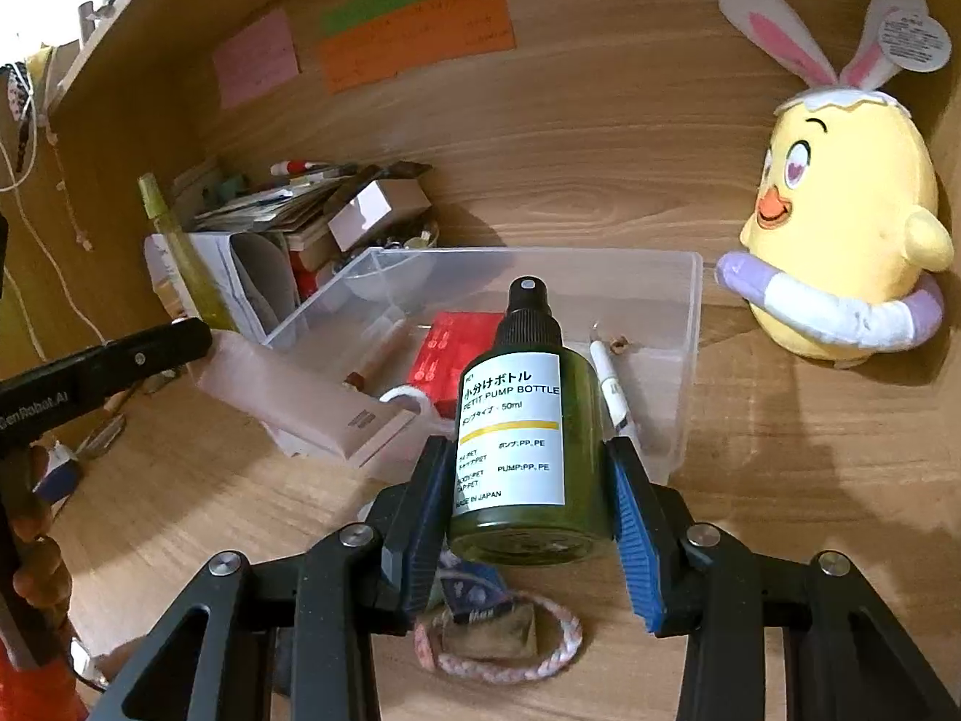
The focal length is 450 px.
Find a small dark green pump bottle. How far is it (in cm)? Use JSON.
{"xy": [531, 491], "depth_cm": 9.0}
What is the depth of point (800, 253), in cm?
21.3
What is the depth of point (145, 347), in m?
0.137
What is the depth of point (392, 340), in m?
0.348
